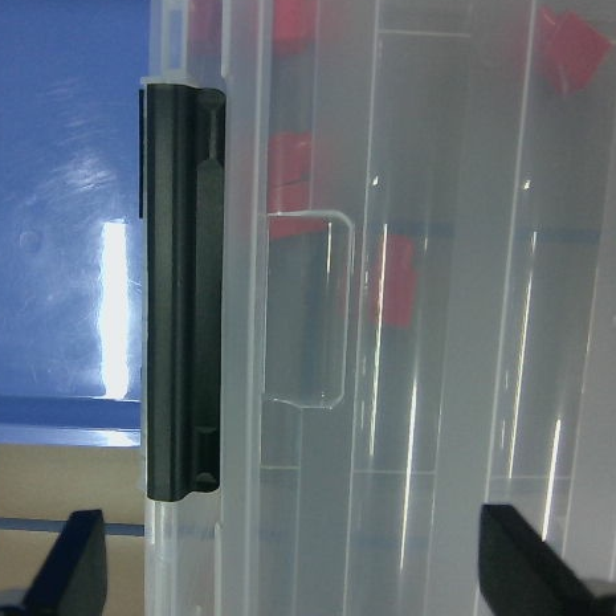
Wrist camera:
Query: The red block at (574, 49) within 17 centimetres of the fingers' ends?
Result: No.
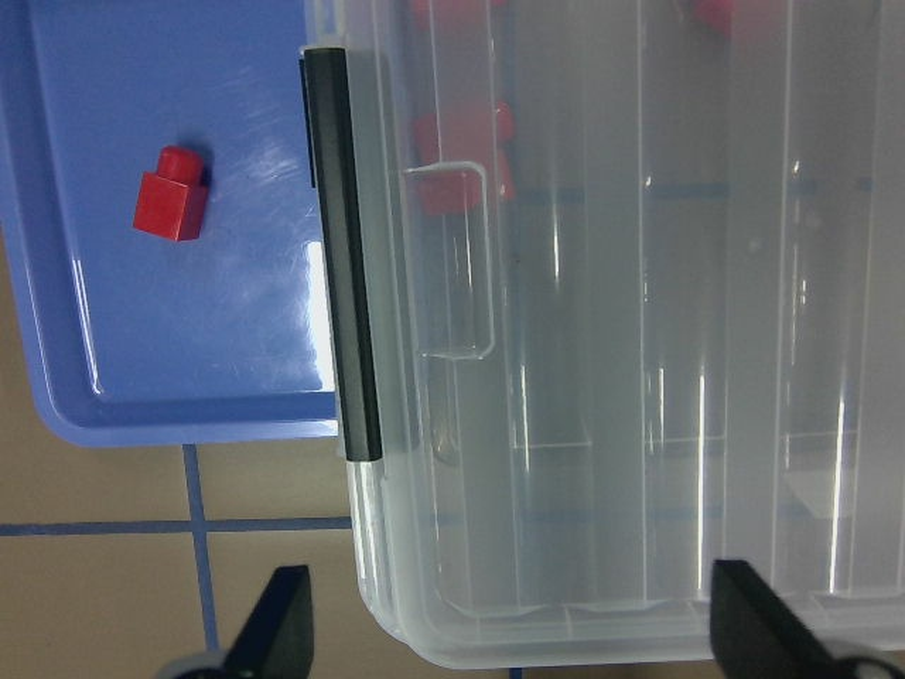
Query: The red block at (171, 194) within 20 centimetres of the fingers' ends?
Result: No.
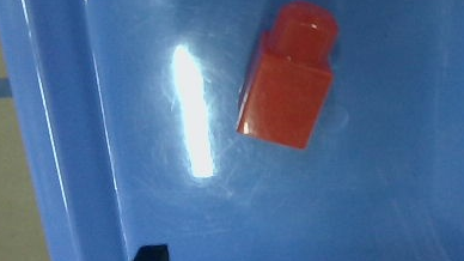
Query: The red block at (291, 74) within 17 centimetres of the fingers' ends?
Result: Yes.
